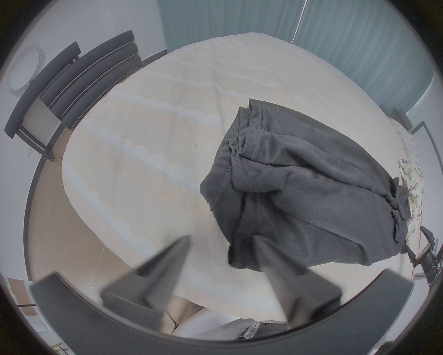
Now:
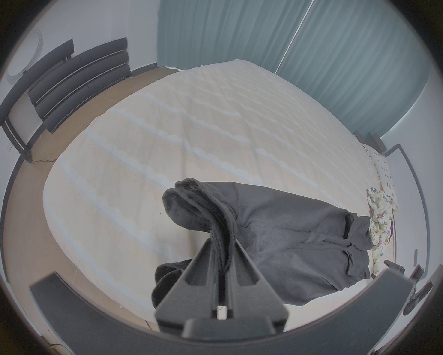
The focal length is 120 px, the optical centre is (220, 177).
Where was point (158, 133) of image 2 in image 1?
[186, 82]
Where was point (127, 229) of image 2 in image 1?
[155, 165]
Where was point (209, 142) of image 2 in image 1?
[241, 86]
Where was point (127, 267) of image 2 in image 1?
[151, 213]
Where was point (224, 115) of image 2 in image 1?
[251, 68]
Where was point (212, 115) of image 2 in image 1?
[239, 68]
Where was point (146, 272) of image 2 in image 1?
[176, 216]
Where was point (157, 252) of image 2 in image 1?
[192, 188]
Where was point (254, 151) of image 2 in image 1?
[289, 96]
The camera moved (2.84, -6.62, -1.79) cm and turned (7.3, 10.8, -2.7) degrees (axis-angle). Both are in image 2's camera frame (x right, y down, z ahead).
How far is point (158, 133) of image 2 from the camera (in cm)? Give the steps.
Same point in image 1: (186, 82)
Lens distortion: too large to triangulate
Depth ≈ 19.2 cm
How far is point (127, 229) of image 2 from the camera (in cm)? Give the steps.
Same point in image 1: (155, 165)
Lens distortion: too large to triangulate
Depth ≈ 11.8 cm
